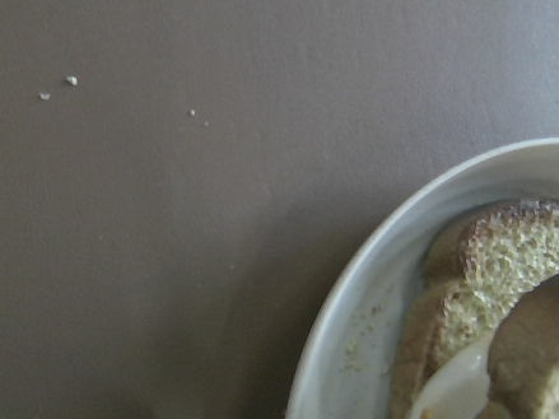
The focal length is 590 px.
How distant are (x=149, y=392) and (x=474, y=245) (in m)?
0.105

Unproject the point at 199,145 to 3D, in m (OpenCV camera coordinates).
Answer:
(-0.024, -0.019, 0.177)

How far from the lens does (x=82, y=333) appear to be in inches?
6.41

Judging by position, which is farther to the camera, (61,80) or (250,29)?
(250,29)

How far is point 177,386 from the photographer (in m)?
0.171

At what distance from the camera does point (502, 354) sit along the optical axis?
151mm

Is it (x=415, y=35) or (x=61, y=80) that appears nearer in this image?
(x=61, y=80)

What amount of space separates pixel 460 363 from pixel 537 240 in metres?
0.049

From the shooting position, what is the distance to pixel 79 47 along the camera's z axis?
16.7cm

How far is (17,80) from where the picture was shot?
0.528 feet

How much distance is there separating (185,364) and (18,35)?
0.104 meters

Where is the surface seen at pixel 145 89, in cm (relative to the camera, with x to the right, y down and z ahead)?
(-3.9, -3.5, 17.3)

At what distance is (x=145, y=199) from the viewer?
17.1 centimetres

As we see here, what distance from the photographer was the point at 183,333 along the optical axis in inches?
6.78

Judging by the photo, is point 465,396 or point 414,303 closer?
point 465,396

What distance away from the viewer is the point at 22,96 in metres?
0.161

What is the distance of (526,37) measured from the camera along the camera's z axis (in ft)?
0.730

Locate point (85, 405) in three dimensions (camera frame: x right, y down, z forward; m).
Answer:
(-0.054, 0.055, 0.162)

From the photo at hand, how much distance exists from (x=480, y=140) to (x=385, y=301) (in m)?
0.072

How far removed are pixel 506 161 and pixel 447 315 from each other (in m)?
0.052

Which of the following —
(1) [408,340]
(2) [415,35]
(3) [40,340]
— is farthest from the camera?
(2) [415,35]

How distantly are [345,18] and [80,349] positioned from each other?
0.132 meters

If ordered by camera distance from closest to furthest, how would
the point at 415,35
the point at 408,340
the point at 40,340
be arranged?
1. the point at 40,340
2. the point at 408,340
3. the point at 415,35
